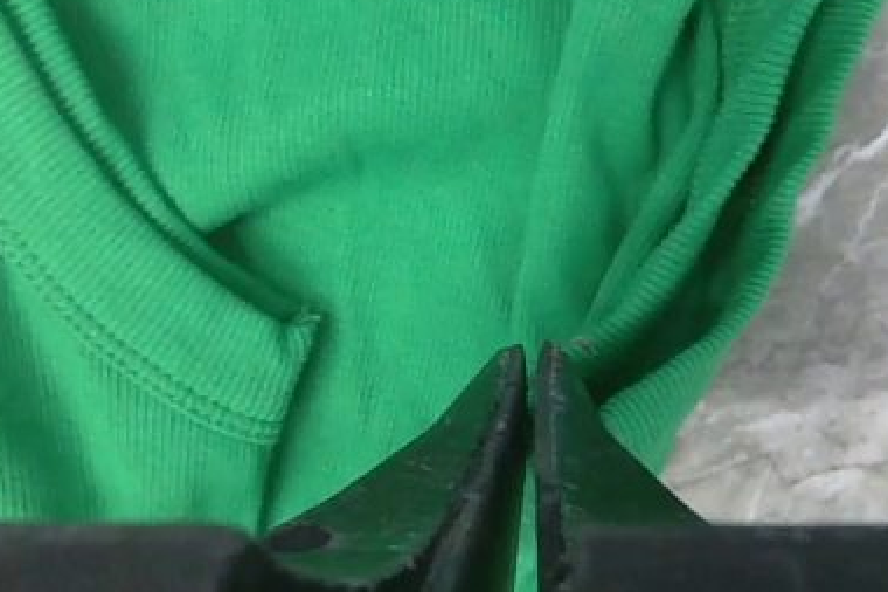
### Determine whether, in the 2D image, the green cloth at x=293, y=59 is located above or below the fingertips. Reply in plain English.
The green cloth at x=293, y=59 appears above the fingertips in the 2D image.

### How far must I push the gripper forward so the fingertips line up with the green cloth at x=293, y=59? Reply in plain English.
For the fingertips to be even with the green cloth at x=293, y=59, the arm must advance 0.061 m.

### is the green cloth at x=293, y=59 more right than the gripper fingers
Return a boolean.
false

